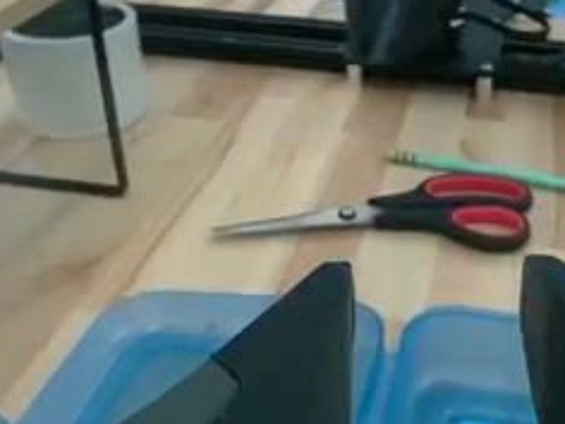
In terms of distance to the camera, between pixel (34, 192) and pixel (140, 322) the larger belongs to pixel (34, 192).
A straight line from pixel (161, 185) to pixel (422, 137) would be 7.5 inches long.
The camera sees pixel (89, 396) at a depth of 14.3 inches.
